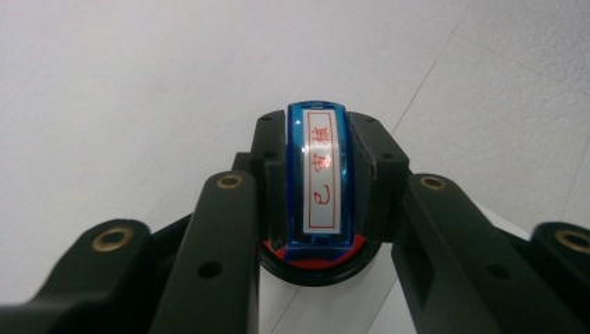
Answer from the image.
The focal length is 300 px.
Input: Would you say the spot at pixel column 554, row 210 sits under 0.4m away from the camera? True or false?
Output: true
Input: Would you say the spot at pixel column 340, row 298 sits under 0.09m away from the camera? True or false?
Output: false
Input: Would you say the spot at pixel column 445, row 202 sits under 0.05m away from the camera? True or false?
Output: false
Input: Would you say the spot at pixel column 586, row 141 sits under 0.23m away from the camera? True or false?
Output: true
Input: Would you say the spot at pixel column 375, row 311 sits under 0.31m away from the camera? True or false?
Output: true
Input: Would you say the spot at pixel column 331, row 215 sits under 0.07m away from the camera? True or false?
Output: false
